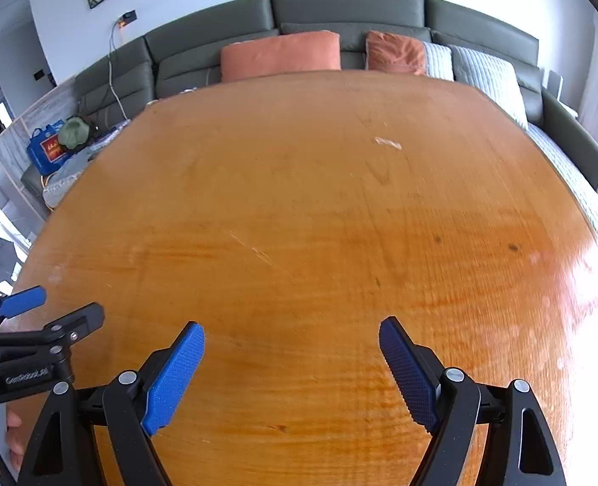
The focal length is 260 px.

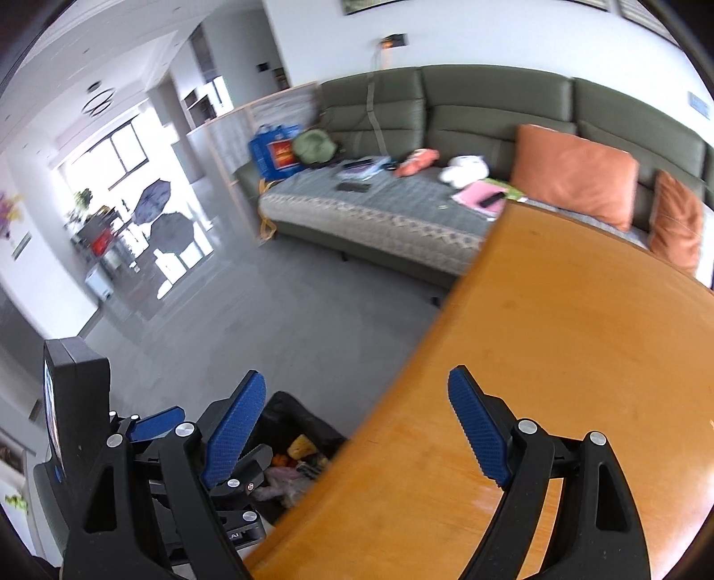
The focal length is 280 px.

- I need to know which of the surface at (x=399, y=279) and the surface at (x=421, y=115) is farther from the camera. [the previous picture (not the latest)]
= surface at (x=421, y=115)
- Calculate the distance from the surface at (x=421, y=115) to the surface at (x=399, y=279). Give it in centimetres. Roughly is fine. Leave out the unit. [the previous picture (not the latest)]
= 25
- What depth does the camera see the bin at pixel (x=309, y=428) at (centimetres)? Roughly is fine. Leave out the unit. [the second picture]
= 73
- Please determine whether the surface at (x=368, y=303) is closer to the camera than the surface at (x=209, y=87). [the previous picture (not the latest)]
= yes
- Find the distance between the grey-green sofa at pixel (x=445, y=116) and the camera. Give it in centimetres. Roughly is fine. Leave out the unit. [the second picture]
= 110
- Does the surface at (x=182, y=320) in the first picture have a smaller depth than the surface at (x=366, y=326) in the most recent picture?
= yes
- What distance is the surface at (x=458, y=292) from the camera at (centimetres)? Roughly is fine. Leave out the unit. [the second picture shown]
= 34
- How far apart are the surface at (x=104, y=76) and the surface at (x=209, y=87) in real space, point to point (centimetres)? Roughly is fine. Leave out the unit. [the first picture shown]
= 151
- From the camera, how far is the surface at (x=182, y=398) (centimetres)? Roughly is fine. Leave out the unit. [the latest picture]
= 114
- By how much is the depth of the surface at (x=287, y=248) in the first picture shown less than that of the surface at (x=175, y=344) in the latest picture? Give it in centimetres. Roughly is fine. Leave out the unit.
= 126
